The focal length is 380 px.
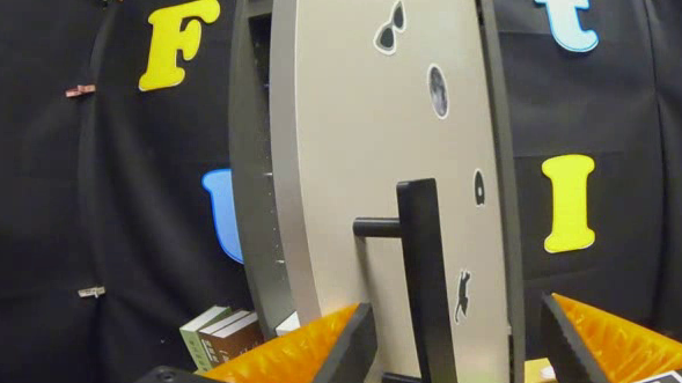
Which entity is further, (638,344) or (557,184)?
(557,184)

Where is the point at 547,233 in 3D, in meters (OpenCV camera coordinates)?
(0.515, 0.136, 0.863)

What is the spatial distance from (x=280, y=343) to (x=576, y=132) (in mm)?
964

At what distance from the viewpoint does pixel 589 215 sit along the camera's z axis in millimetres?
837

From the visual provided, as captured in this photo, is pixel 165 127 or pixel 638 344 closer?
pixel 638 344

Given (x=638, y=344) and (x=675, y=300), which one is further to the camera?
(x=675, y=300)

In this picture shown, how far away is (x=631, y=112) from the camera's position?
0.790 meters

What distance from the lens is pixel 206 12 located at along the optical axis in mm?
929

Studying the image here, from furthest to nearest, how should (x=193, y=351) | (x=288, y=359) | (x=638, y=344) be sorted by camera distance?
(x=193, y=351), (x=288, y=359), (x=638, y=344)

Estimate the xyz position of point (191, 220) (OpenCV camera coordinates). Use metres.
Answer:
(-0.399, 0.095, 0.951)

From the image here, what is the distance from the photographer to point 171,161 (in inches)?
37.55

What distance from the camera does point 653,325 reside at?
80.9 centimetres

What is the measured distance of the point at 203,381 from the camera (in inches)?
3.53

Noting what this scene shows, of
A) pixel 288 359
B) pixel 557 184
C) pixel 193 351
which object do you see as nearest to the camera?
pixel 288 359

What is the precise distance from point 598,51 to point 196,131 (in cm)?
111.2

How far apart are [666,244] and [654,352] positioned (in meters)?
1.093

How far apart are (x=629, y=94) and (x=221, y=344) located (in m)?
1.185

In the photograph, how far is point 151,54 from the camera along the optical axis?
3.147 ft

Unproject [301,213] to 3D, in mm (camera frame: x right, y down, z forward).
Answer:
(-16, 10, 151)

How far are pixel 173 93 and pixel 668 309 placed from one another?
1588 millimetres

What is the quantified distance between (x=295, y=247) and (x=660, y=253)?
3.729ft

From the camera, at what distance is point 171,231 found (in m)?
0.957

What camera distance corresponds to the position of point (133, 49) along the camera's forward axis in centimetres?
96.8
